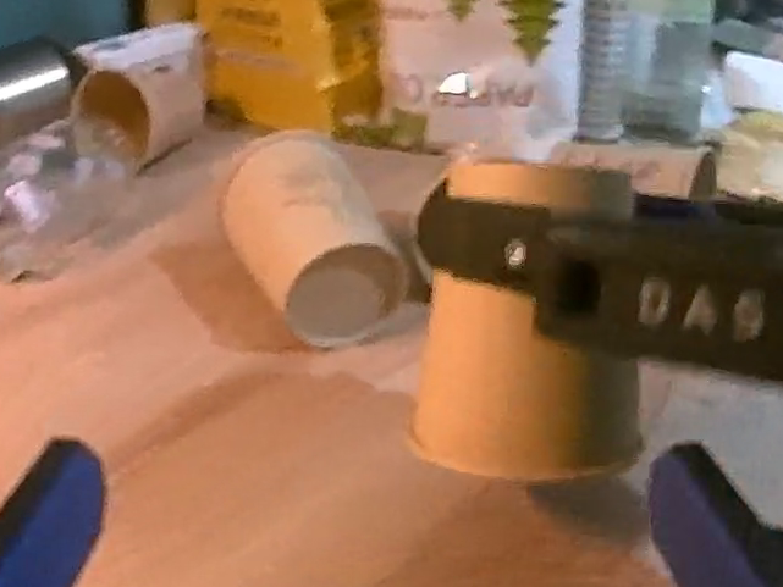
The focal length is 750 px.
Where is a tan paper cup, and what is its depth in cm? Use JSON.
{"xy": [310, 237], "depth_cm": 29.1}
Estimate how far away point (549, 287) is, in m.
0.129
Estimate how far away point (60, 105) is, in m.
0.463
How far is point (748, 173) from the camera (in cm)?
44.8
